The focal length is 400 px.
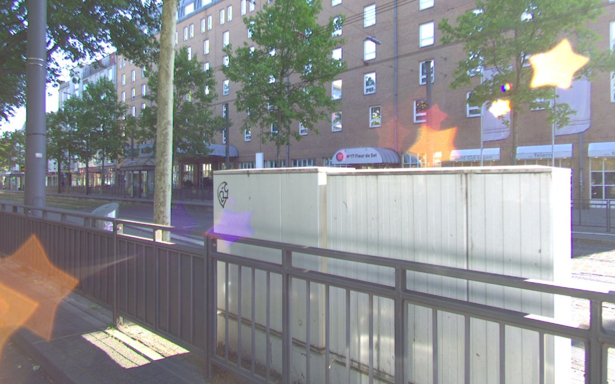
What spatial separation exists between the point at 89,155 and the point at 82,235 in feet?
130

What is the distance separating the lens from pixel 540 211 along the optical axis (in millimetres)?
16068

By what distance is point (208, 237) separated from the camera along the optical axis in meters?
11.0

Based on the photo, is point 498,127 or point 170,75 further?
point 498,127

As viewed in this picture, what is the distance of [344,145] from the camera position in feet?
113

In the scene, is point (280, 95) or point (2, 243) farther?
point (280, 95)

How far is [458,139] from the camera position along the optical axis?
28.2 meters

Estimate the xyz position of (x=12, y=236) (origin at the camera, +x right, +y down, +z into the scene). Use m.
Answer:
(-4.51, 0.67, 5.84)

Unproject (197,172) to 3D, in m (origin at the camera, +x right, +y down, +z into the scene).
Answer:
(-13.75, -2.31, 48.56)

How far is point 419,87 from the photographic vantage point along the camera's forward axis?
30.0m

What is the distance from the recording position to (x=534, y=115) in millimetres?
25293

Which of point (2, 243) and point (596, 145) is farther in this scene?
point (596, 145)

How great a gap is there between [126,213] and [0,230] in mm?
15652

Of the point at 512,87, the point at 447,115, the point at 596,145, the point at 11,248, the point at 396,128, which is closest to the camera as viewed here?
the point at 11,248

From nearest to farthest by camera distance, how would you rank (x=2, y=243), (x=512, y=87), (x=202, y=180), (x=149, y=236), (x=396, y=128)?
(x=2, y=243)
(x=149, y=236)
(x=512, y=87)
(x=396, y=128)
(x=202, y=180)

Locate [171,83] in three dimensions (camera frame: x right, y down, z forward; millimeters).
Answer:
(-1455, -1131, 4102)

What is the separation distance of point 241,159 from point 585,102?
3129 cm

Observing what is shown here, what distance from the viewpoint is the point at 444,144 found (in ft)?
94.9

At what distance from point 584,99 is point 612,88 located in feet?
16.9

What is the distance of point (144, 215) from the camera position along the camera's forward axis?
19.5m

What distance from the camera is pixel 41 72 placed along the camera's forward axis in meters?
5.74

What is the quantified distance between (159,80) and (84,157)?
4691 cm

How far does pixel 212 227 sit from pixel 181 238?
4290mm
